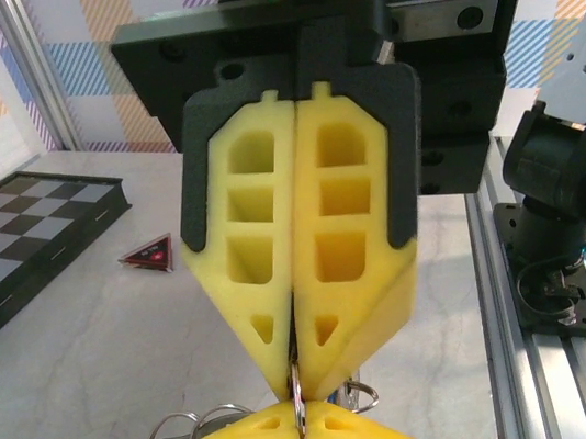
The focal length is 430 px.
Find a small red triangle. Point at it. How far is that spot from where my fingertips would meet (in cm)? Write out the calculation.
Where the fingertips would meet: pixel (304, 427), depth ≈ 9.3 cm
Small red triangle: pixel (155, 255), depth ≈ 48.3 cm
Ahead = object depth - fingertip depth = 48.3 - 9.3 = 39.0 cm
Right of the fingertips ≈ -16.4 cm
Down from the fingertips ≈ -4.6 cm
Straight-line distance = √(ahead² + right² + down²) = √(39.0² + (-16.4)² + (-4.6)²) = 42.6 cm
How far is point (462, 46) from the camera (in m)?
0.113
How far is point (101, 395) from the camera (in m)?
0.349
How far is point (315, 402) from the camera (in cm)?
8.9
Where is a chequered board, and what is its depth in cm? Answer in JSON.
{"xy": [3, 229], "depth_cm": 48.9}
